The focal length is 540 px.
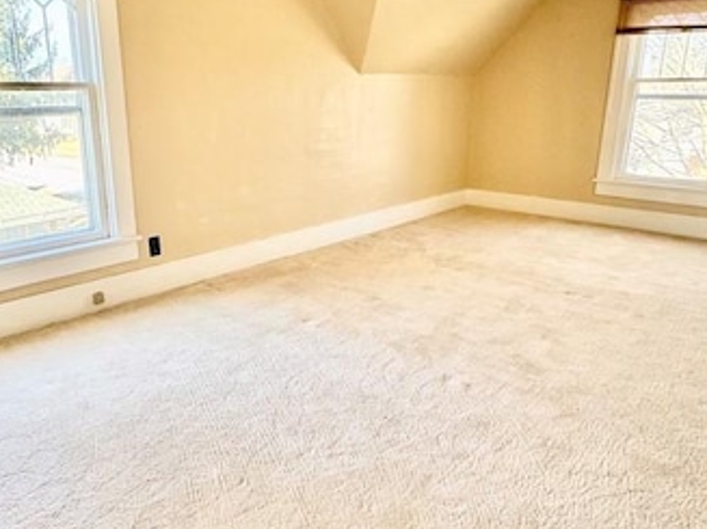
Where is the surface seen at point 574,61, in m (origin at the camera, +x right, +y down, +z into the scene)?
(1.94, -1.84, 5.13)

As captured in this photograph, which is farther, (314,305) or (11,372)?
(314,305)

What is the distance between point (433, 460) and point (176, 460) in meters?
0.87

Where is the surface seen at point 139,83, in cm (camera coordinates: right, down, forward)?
(-122, -102, 287)

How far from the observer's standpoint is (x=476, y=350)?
2.72m

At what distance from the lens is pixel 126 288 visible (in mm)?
3083

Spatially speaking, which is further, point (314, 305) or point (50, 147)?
point (314, 305)

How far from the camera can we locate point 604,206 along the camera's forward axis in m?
5.28

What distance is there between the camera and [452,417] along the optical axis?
2.15 meters

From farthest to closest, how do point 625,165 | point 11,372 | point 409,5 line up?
point 625,165 → point 409,5 → point 11,372

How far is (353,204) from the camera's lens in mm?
4650

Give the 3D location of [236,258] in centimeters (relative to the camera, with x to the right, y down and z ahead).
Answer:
(-84, -5, 371)

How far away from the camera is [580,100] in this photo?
5.17 m

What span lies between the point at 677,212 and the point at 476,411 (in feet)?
12.1

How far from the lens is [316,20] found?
151 inches

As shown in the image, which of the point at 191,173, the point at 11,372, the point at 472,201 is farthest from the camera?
the point at 472,201

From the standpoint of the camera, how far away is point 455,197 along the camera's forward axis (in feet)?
19.4

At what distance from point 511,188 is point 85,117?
14.1 ft

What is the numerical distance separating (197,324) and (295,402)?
3.05 ft

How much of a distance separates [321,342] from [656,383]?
1454 mm

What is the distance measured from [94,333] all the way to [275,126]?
1.88m

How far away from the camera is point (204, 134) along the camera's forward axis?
329 cm

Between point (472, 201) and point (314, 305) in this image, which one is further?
point (472, 201)
